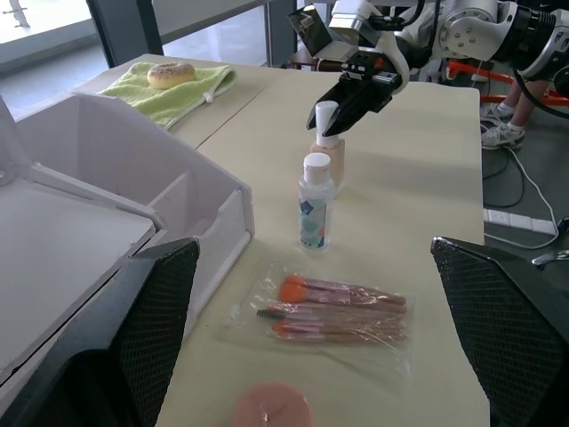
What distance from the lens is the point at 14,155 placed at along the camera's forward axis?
9.57 inches

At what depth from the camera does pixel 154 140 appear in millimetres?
334

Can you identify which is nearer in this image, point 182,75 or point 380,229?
point 380,229

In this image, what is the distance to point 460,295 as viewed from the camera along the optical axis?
87 mm

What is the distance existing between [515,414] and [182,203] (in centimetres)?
31.0

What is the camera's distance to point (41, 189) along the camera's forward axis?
0.792ft

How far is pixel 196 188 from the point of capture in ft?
1.14

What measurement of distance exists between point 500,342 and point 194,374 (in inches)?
9.36

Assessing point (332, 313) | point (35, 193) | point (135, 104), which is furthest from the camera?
point (135, 104)

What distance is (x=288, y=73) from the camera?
0.76 meters

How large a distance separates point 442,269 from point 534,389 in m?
0.04

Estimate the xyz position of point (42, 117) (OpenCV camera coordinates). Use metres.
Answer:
(-0.219, -0.086, 0.312)

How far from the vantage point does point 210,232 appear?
295 mm

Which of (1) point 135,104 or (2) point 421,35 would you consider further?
(1) point 135,104

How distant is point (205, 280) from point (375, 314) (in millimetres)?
146

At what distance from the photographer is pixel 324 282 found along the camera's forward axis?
1.040 ft

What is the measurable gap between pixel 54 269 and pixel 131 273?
0.15m

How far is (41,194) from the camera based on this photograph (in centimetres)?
23.6

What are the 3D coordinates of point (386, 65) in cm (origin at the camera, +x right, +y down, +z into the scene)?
(10.9, -15.8, 37.2)

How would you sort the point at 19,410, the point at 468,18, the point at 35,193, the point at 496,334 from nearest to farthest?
the point at 19,410 < the point at 496,334 < the point at 35,193 < the point at 468,18

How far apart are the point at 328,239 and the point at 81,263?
0.23 meters

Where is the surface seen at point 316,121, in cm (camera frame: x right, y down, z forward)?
(3.8, -10.8, 41.5)
